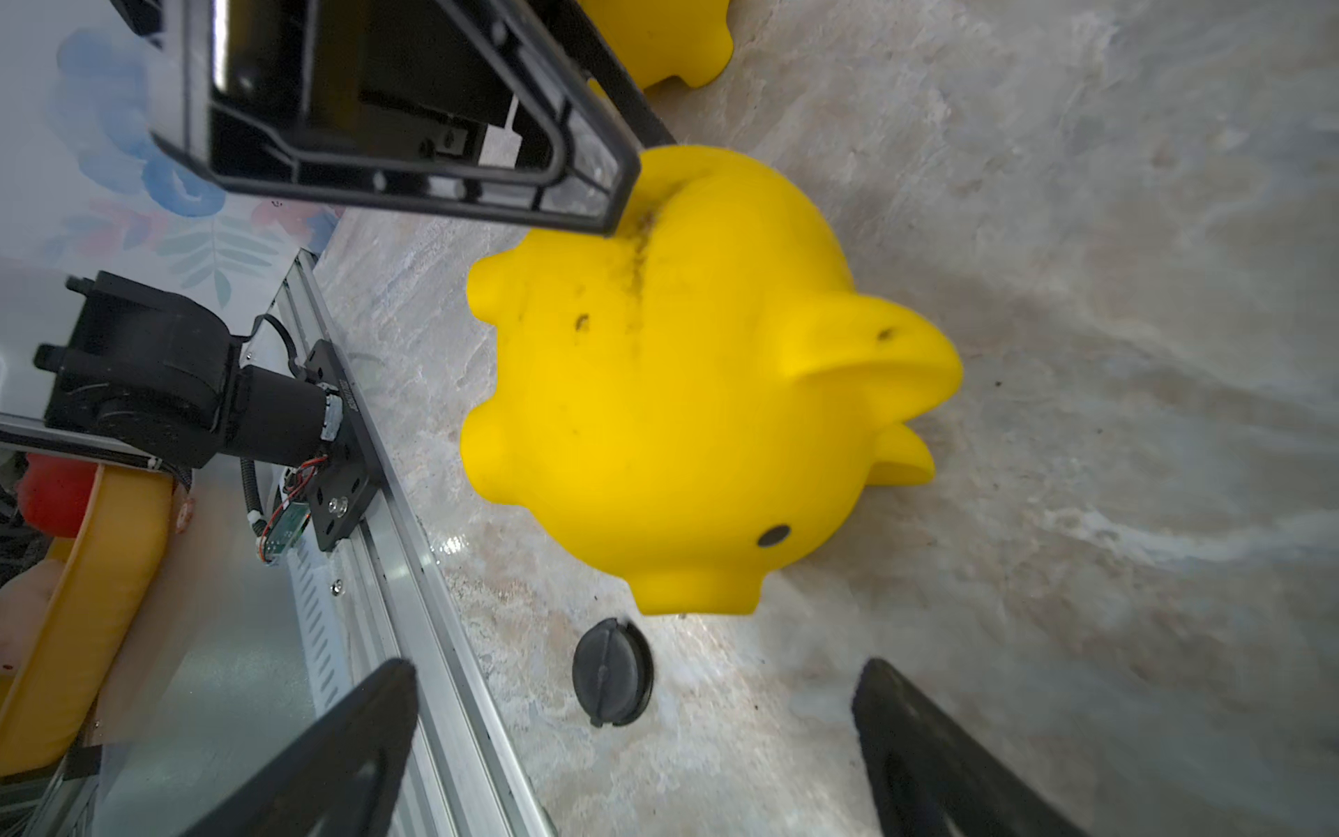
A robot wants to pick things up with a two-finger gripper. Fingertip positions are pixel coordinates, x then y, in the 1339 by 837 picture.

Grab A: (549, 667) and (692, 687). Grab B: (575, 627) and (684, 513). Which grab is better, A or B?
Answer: A

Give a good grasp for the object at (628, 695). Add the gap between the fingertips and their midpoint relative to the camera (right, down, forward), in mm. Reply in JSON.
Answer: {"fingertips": [[570, 654], [664, 685]], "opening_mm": 46, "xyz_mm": [-10, 91, 183]}

